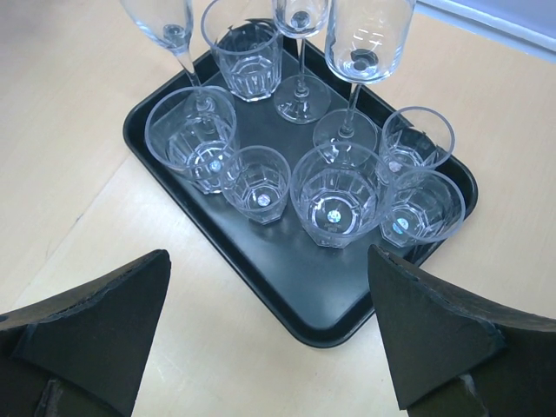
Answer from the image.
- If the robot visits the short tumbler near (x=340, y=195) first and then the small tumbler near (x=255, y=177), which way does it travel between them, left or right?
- left
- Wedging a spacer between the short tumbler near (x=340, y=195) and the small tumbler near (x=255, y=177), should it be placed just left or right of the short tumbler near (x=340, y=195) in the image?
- left
